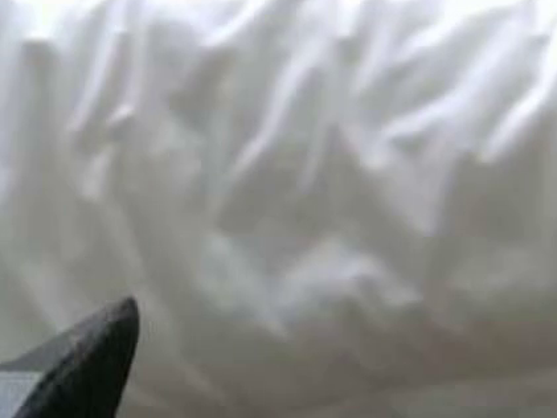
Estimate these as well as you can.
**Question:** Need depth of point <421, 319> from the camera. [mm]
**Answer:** 414 mm

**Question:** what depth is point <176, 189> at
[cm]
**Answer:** 44.4 cm

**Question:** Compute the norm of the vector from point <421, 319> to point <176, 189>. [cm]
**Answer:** 17.5 cm

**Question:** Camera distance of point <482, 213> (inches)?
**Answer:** 15.9 in

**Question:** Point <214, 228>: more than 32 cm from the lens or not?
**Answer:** Yes

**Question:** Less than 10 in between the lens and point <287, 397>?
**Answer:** No

